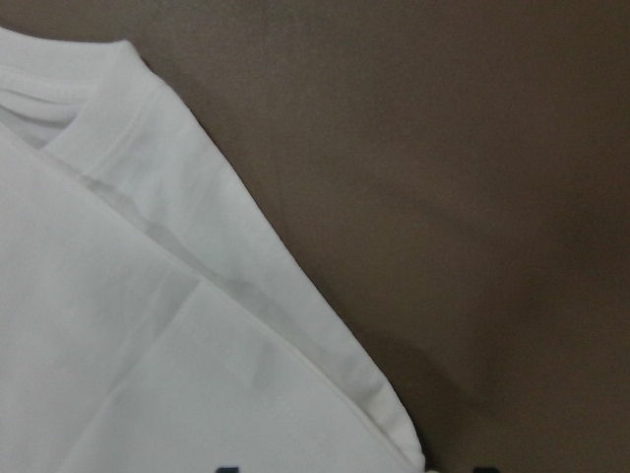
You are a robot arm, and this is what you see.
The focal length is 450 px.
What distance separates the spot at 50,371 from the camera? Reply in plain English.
From where the picture was taken, the spot at 50,371 is about 19 cm away.
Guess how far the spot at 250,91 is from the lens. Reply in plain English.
Looking through the camera, the spot at 250,91 is about 18 cm away.
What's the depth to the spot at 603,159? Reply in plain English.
The distance between the camera and the spot at 603,159 comes out to 16 cm.
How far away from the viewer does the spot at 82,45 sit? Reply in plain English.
Looking through the camera, the spot at 82,45 is about 20 cm away.
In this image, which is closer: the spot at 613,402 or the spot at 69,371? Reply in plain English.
Weighing the spot at 613,402 against the spot at 69,371 for camera distance, the nearer is the spot at 613,402.
